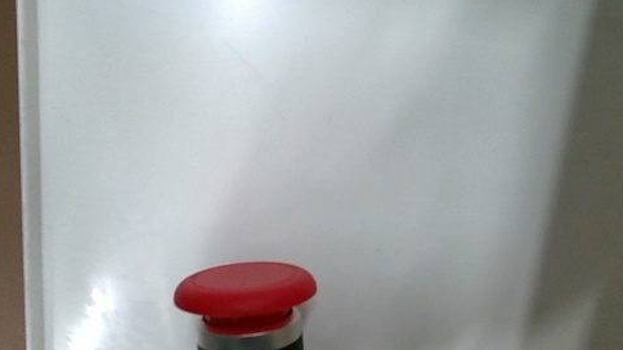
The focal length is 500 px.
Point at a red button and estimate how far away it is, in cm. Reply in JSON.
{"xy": [245, 297], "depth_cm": 13.2}
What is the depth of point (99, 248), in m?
0.16
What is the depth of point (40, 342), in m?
0.17
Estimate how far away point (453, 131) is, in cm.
15.3
